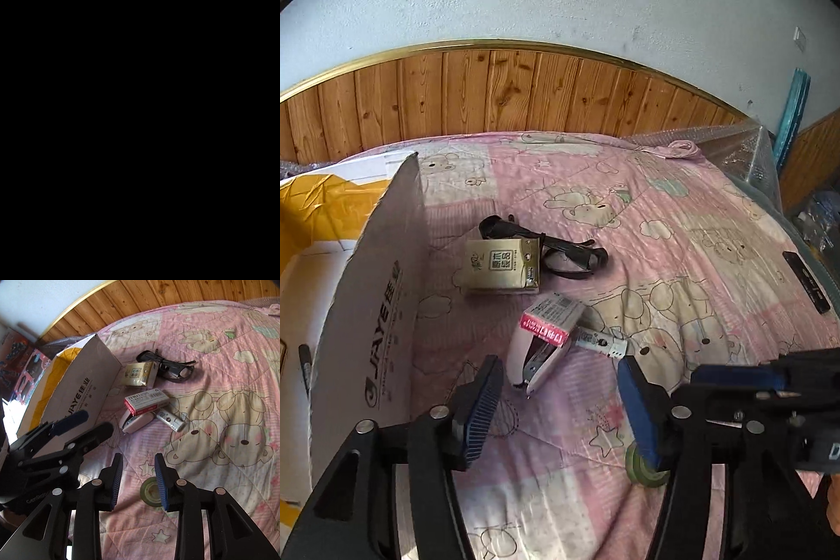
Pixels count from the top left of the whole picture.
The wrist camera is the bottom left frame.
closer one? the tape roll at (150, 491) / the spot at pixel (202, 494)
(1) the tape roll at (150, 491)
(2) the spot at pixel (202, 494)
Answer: (2) the spot at pixel (202, 494)
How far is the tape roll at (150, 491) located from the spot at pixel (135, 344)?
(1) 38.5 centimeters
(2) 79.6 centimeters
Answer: (1) 38.5 centimeters
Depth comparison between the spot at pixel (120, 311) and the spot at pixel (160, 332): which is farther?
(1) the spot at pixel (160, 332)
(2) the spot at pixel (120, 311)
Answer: (2) the spot at pixel (120, 311)
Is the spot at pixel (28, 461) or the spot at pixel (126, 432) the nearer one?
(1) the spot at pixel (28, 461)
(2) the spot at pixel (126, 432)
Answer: (1) the spot at pixel (28, 461)
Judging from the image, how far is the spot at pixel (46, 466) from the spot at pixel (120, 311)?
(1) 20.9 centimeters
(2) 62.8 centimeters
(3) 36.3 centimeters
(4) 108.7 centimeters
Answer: (2) 62.8 centimeters
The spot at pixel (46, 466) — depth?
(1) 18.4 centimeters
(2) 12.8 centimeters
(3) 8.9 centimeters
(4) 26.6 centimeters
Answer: (3) 8.9 centimeters
